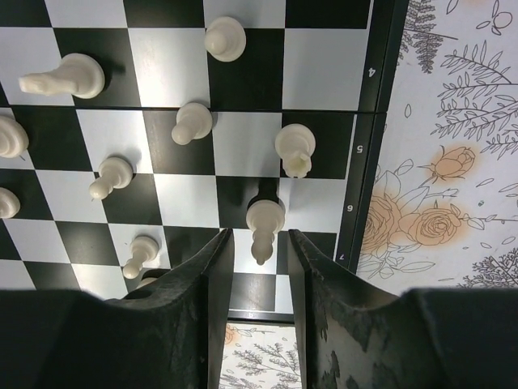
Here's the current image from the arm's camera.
open gripper how much for the cream-white pawn near (116,172), in metres?
0.013 m
How far away does the white pawn near (265,214) sit from the point where this was shot, in metres?
0.155 m
